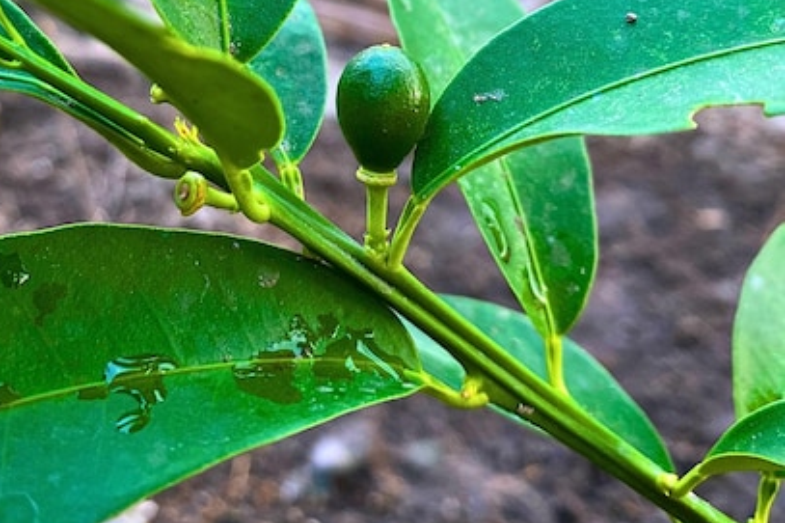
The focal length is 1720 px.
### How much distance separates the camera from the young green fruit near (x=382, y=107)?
Around 21.2 centimetres.

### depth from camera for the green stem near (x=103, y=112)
Close to 19.9 centimetres.

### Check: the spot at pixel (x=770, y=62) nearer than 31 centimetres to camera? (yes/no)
Yes.

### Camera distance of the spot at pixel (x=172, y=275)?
About 21.0 centimetres.

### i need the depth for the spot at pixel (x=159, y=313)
20.8 centimetres or so.

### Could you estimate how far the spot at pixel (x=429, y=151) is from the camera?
Roughly 22.5 centimetres from the viewpoint.

